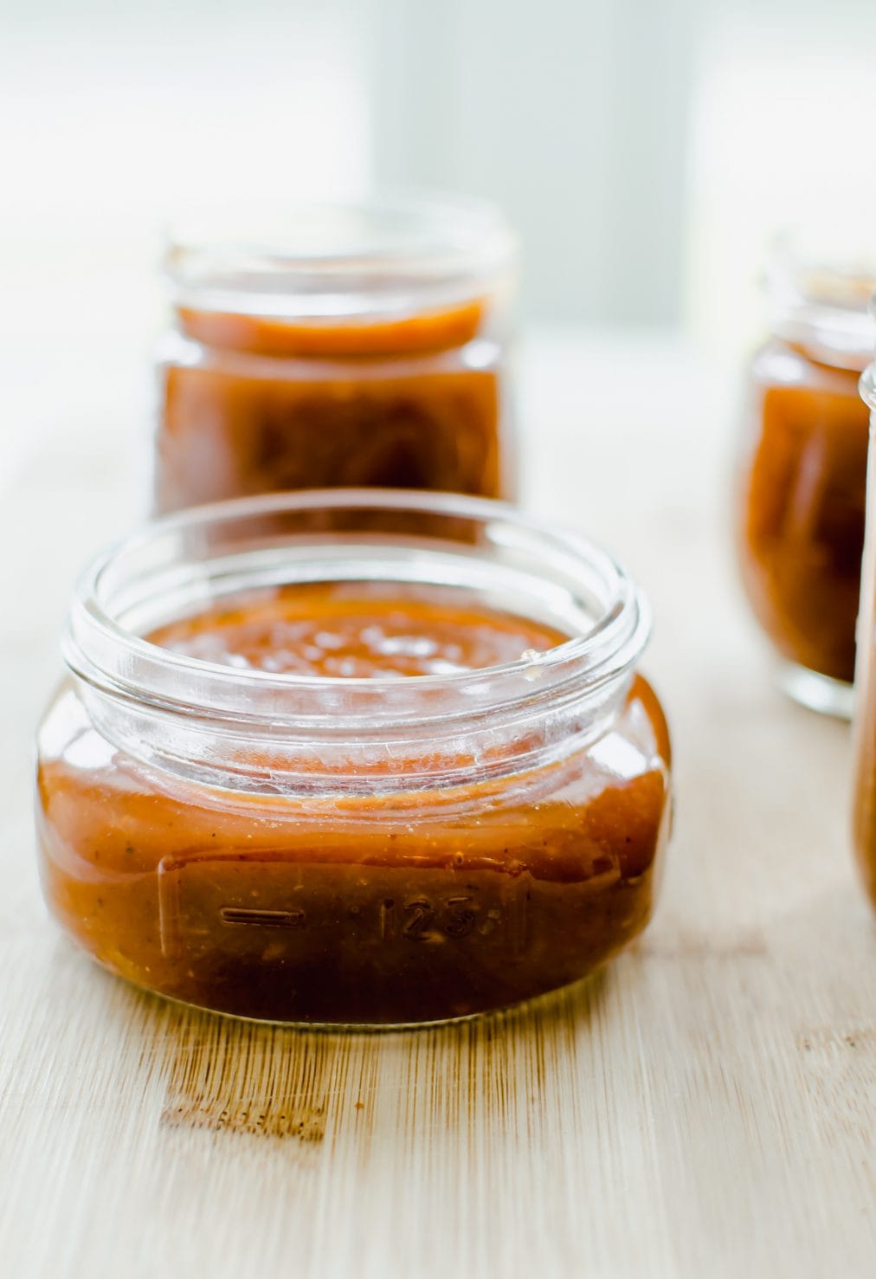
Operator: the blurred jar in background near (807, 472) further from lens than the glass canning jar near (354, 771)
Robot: Yes.
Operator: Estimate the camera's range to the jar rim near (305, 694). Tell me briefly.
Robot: Close to 0.349 meters.
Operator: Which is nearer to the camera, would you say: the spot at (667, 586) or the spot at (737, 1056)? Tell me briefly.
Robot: It looks like the spot at (737, 1056) is nearer.
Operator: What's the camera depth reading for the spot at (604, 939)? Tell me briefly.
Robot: It's 0.360 meters away.
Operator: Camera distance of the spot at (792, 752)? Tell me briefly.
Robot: 0.456 meters.
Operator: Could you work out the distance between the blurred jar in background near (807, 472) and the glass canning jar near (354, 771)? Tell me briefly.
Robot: That's roughly 0.143 meters.
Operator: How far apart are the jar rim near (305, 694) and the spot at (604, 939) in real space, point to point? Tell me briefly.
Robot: roughly 0.059 meters
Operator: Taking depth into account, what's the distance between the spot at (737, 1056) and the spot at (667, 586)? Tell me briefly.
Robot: Looks like 0.197 meters.
